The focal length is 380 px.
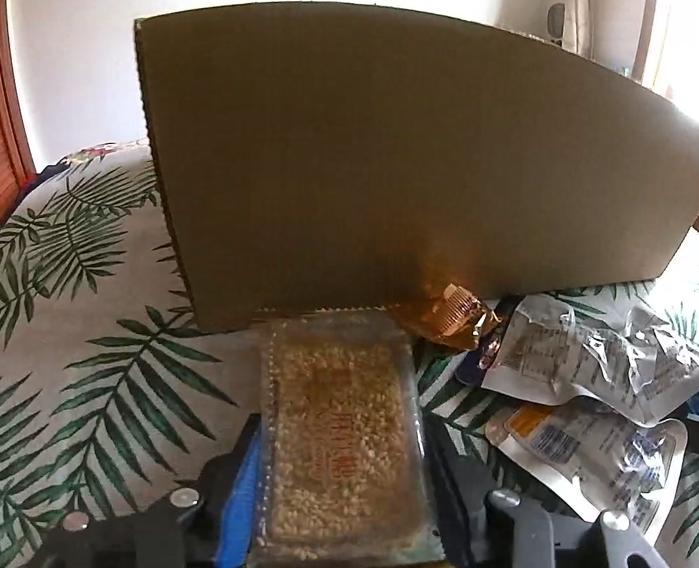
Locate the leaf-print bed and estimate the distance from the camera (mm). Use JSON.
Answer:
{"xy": [58, 385], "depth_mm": 124}

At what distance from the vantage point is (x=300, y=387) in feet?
0.373

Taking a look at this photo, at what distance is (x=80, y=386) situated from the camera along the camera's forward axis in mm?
125

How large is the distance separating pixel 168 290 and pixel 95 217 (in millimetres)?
114

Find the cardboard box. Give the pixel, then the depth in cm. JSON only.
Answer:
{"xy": [413, 174], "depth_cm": 12.0}

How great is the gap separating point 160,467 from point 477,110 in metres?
0.155

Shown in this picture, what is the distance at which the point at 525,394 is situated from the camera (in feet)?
0.429

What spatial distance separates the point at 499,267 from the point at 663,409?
10.4cm

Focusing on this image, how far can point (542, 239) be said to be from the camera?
6.17 inches

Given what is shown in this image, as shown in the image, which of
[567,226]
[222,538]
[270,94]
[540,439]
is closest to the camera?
[222,538]

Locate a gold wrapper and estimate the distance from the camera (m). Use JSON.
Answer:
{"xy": [450, 317], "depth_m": 0.132}

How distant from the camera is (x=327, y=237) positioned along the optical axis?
131 mm

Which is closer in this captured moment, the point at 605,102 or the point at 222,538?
the point at 222,538

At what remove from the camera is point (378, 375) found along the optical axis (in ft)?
0.388

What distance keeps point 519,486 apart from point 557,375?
46 millimetres

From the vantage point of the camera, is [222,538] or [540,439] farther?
[540,439]

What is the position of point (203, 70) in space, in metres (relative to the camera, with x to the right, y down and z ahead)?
(-0.037, -0.056, 0.082)

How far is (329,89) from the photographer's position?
0.094 metres

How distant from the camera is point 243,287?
5.43 inches

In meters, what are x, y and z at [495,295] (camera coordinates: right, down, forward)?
(0.071, 0.005, 0.179)
